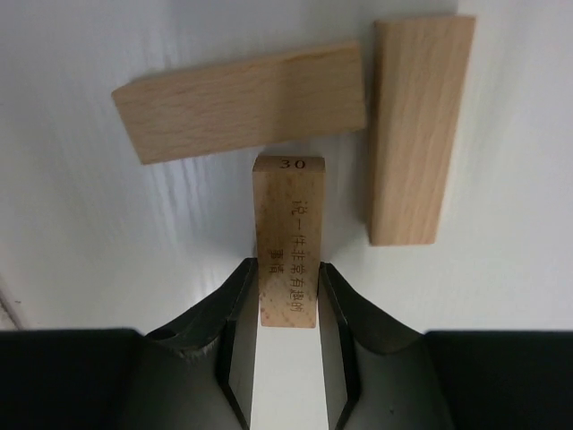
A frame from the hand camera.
Measured from the camera, the spot at pixel (309, 381) is 20 centimeters away.
The 3D distance between the spot at pixel (314, 167) and the spot at pixel (398, 323) comes to 6 centimeters.
The distance between the lens and the spot at pixel (314, 167) is 12 centimeters.
A straight line from the spot at pixel (266, 186) to the spot at pixel (214, 145) would be 2 centimeters long.
Of the spot at pixel (266, 186) and the spot at pixel (398, 323), the one sitting further away is the spot at pixel (266, 186).
The distance from the camera to the spot at pixel (314, 225) comes out to 12 centimeters.
